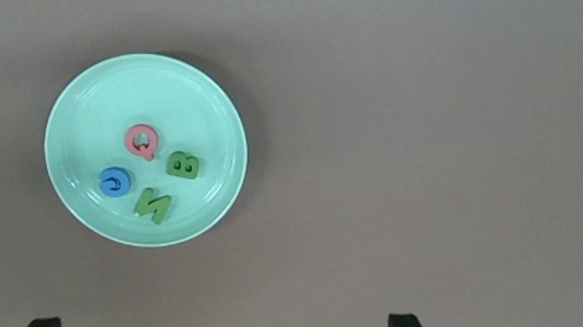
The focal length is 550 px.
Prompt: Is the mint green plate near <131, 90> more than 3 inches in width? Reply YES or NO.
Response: YES

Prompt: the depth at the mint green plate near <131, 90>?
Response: 54.6 centimetres

